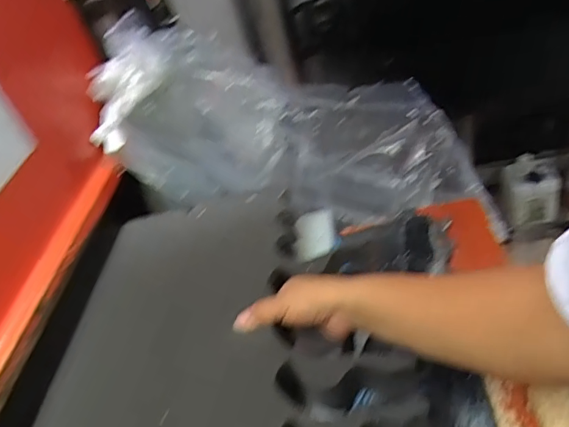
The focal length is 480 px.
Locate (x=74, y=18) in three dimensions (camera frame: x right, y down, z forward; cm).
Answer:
(-30.4, -28.1, 69.4)

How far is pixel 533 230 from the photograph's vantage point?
1917mm

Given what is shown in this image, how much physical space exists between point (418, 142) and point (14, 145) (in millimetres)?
579

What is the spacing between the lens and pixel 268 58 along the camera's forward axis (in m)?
1.54

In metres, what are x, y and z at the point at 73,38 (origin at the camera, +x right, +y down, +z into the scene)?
(-0.308, -0.255, 0.703)

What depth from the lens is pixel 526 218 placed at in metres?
1.94

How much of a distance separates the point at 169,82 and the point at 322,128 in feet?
0.87

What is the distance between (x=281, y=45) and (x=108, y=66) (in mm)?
842

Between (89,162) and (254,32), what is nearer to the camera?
(89,162)

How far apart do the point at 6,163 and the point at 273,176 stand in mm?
396

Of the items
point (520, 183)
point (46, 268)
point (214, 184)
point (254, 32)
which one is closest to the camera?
point (46, 268)

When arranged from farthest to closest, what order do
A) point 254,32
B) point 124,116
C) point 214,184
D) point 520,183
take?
point 520,183 → point 254,32 → point 214,184 → point 124,116

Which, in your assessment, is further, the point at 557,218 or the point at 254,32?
the point at 557,218

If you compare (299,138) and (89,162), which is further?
(299,138)

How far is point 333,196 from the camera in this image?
0.80 metres

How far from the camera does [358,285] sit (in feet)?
1.58

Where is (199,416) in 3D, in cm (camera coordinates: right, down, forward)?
(-8.7, 20.7, 49.5)

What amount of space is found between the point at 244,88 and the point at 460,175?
384mm

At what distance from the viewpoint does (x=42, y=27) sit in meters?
0.69

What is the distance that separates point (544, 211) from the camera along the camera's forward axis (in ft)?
6.40

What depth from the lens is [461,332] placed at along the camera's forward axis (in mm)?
438

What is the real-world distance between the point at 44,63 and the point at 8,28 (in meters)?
0.06

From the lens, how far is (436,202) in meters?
0.75
